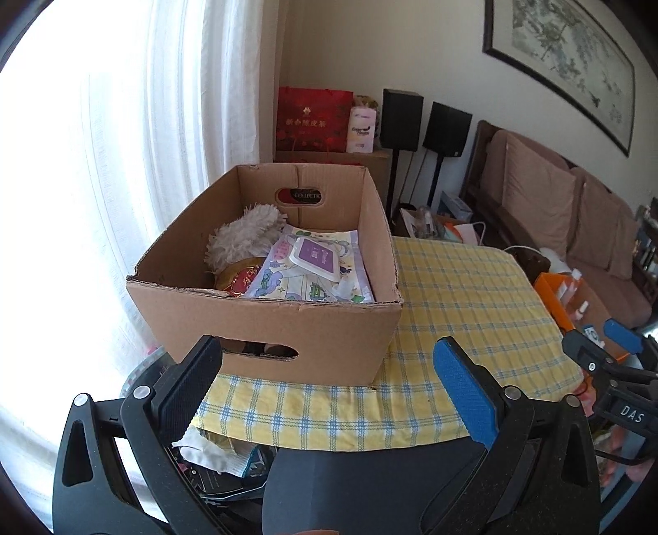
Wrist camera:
For the point at (259, 62) and the point at (425, 152), whose distance to the camera is larger?
A) the point at (425, 152)
B) the point at (259, 62)

A) the point at (425, 152)

Which is farther from the spot the photo was taken from, the point at (412, 396) or the point at (425, 149)?
A) the point at (425, 149)
B) the point at (412, 396)

A) the point at (425, 149)

I'd like the distance from the camera to the point at (280, 282).
A) 57.3 cm
B) 12.2 cm
C) 26.5 cm

C) 26.5 cm

What's the distance from my viewpoint to the point at (435, 469)?
A) 18.5 cm
B) 11.5 cm

A) 18.5 cm

How far does the camera sit from the point at (315, 340)?
A) 19.9 cm
B) 13.5 cm
C) 9.1 cm

A) 19.9 cm

Between the point at (435, 469) and the point at (280, 282), how far is it?
A) 12.8 cm
B) 26.9 cm

B) 26.9 cm

